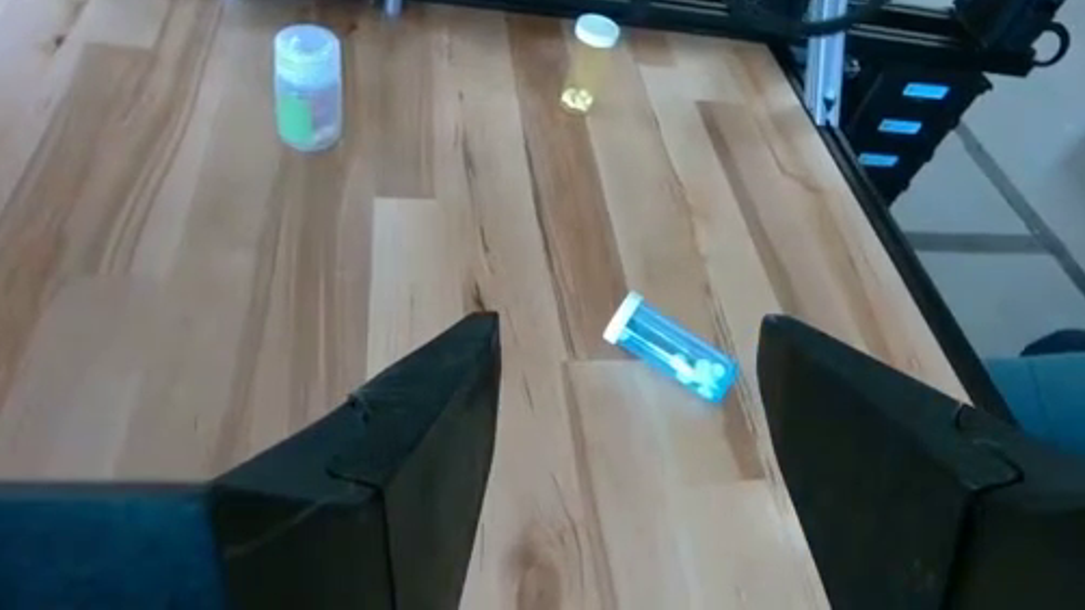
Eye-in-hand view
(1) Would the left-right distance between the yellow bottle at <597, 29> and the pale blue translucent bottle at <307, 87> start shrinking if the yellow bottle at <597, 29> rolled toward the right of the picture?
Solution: no
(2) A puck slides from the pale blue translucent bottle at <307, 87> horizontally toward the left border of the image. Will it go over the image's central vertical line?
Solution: no
